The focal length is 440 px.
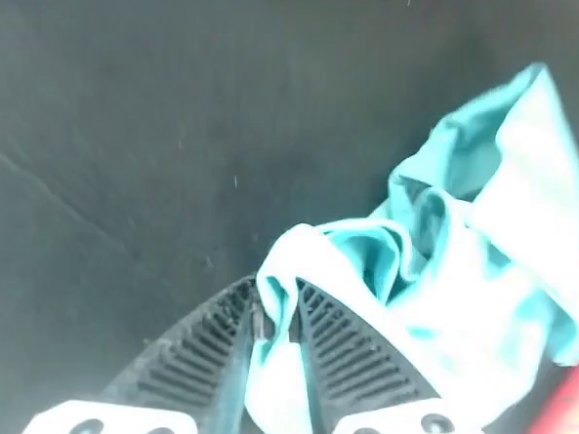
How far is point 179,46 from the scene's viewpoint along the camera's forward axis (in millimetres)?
229

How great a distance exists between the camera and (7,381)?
219 mm

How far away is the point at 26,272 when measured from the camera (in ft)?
0.723

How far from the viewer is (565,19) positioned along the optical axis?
0.254 m

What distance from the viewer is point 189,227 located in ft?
0.753

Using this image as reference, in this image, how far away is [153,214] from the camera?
227 mm

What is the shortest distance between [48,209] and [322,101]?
15.0 cm

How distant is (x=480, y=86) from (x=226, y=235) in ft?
0.536

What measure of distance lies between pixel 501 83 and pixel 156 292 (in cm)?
21.9

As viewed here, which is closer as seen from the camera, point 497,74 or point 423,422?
point 423,422

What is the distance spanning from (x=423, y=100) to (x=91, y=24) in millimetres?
178

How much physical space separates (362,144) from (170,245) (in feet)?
0.377

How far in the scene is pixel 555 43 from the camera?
253 mm

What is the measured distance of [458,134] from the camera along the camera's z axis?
0.215 metres

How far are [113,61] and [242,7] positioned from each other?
0.236 feet

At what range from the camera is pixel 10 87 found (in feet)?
0.717

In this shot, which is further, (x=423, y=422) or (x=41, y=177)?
(x=41, y=177)

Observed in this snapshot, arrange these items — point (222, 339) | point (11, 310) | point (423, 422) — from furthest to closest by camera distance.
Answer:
point (11, 310), point (222, 339), point (423, 422)

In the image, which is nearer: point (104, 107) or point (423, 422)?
point (423, 422)

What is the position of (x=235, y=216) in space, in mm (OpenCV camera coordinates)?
(-28, -1, 232)

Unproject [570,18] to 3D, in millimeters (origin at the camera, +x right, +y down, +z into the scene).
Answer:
(162, -115, 254)

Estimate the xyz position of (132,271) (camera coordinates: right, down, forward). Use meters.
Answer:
(-0.080, 0.028, 0.226)

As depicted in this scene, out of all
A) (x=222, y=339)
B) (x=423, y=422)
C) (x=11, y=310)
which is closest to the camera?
(x=423, y=422)
